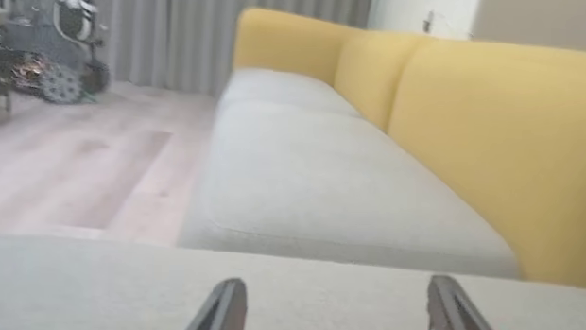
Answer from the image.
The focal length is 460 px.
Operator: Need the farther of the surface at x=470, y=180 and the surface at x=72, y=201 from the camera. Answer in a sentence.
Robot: Comparing how far the surface at x=470, y=180 and the surface at x=72, y=201 are from the camera, the farther is the surface at x=72, y=201.
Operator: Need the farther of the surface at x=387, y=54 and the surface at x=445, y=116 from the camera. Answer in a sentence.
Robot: Comparing how far the surface at x=387, y=54 and the surface at x=445, y=116 are from the camera, the farther is the surface at x=387, y=54.
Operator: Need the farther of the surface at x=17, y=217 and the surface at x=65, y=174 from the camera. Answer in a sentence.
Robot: Comparing how far the surface at x=17, y=217 and the surface at x=65, y=174 are from the camera, the farther is the surface at x=65, y=174.
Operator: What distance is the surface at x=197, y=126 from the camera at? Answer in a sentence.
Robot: Relative to the camera, the surface at x=197, y=126 sits at a depth of 2.77m.
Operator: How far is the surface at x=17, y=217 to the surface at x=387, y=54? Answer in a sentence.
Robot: distance from the surface at x=17, y=217 to the surface at x=387, y=54 is roughly 1.39m
